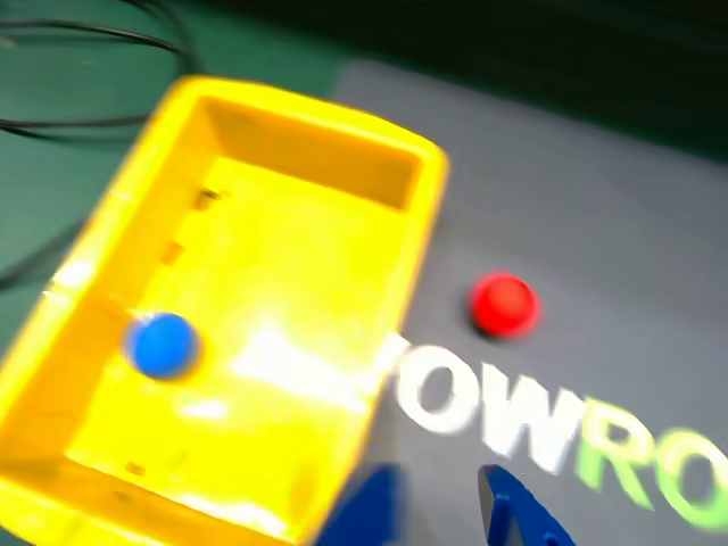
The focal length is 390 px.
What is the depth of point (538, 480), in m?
0.202
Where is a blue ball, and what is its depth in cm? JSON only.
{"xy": [162, 345], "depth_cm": 19.8}
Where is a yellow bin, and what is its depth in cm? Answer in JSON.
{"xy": [423, 200], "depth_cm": 20.3}
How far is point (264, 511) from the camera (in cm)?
19.2
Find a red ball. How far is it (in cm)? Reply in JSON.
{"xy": [504, 305], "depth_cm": 20.7}
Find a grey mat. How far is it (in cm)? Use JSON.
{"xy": [592, 193], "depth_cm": 25.6}
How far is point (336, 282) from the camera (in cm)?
23.3
